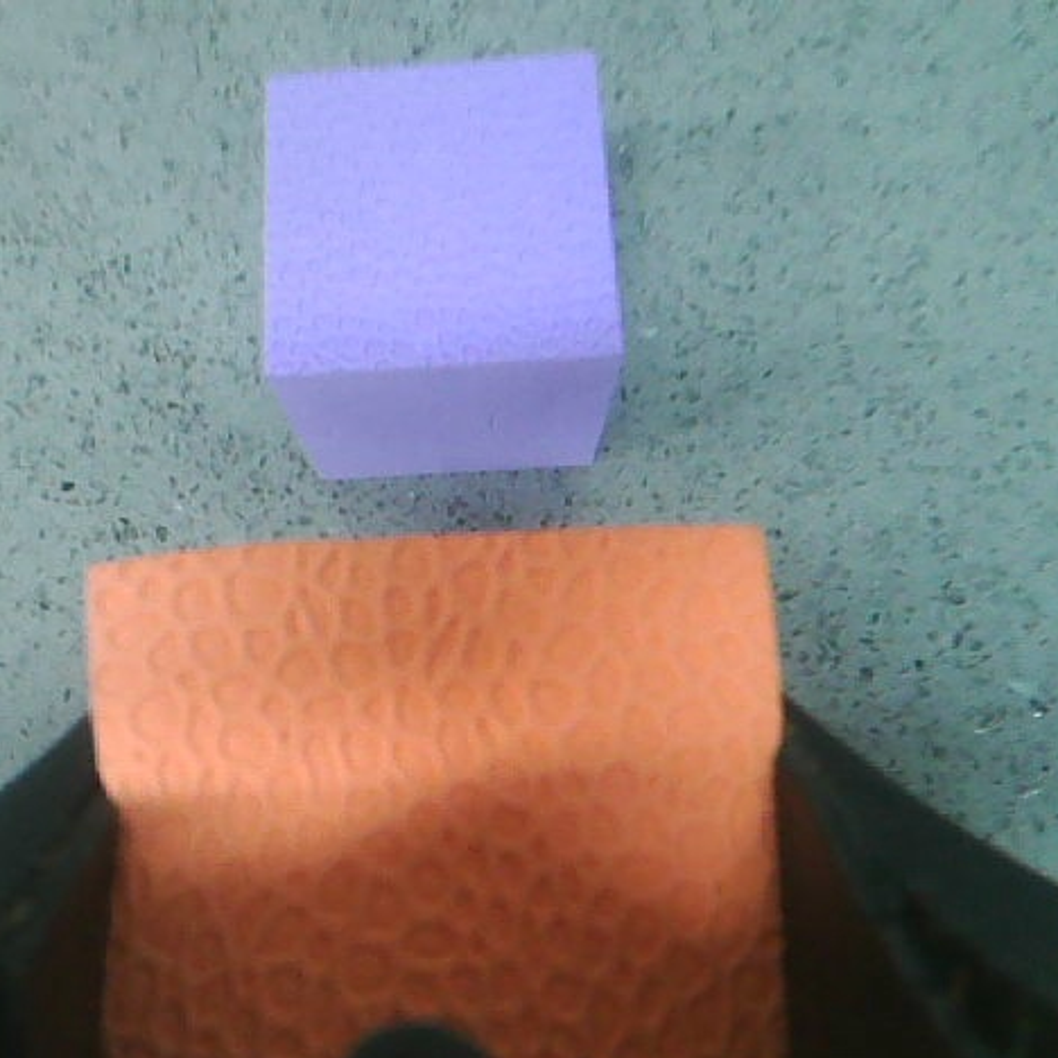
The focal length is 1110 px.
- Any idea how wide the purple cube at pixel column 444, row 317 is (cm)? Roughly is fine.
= 6
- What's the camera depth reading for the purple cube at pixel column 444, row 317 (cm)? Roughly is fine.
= 18
